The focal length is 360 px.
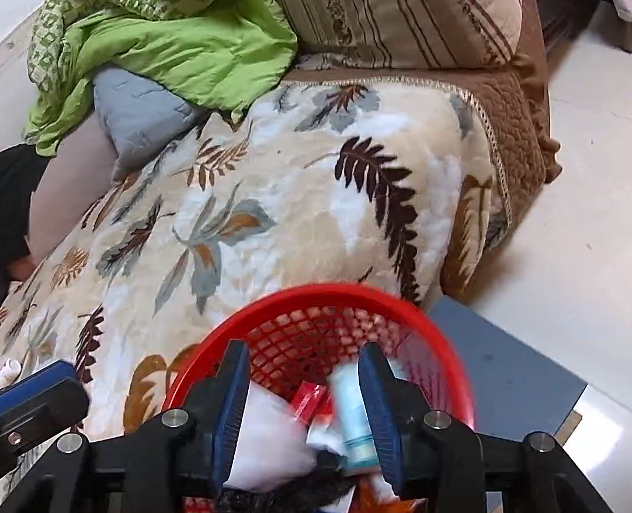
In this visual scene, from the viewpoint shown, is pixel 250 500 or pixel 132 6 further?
pixel 132 6

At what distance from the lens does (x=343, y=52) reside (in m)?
0.54

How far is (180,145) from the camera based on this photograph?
65.4 centimetres

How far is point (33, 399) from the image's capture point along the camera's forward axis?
0.338 ft

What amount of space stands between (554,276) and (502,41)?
468mm

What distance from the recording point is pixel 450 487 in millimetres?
61

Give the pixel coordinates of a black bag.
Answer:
(284, 496)

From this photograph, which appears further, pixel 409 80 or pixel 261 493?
pixel 409 80

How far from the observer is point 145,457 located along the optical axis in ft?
0.21

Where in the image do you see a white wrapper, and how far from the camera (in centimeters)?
(267, 444), 19.5 centimeters

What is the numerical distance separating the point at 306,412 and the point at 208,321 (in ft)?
0.38

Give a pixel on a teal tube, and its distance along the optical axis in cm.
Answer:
(354,421), 23.3 cm

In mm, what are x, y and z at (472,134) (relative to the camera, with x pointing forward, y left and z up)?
(346, -169, 131)

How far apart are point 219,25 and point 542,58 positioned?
63.6cm

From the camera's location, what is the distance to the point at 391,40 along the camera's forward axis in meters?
0.41

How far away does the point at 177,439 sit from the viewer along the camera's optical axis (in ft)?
0.23

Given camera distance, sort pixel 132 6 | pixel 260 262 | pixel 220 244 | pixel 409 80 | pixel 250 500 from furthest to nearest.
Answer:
1. pixel 132 6
2. pixel 409 80
3. pixel 220 244
4. pixel 260 262
5. pixel 250 500

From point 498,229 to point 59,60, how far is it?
100.7 cm

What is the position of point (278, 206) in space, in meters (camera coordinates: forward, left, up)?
(0.348, 0.037, 0.049)

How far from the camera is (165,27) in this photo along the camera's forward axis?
60.5 cm
